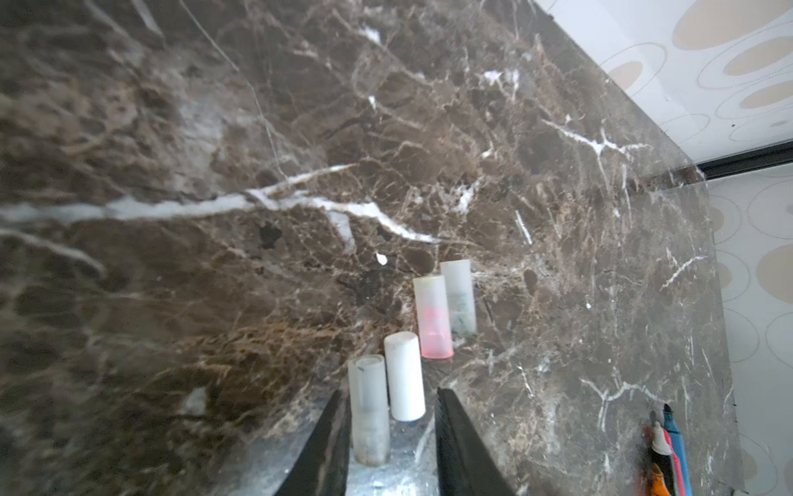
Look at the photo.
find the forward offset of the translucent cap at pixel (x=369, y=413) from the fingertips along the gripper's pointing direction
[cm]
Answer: 0.8 cm forward.
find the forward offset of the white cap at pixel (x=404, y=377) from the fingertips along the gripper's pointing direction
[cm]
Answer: 1.9 cm forward.
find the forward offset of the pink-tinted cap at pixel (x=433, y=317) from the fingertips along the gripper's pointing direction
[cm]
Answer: 4.1 cm forward.
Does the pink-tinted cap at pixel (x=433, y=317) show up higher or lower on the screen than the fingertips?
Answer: In the 2D image, the pink-tinted cap at pixel (x=433, y=317) appears higher than the fingertips.
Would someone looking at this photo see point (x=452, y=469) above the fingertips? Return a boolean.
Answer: False.
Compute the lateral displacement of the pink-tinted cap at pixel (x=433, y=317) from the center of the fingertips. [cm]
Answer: Approximately 1.9 cm right.
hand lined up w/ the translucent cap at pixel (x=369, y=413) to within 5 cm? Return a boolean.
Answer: True
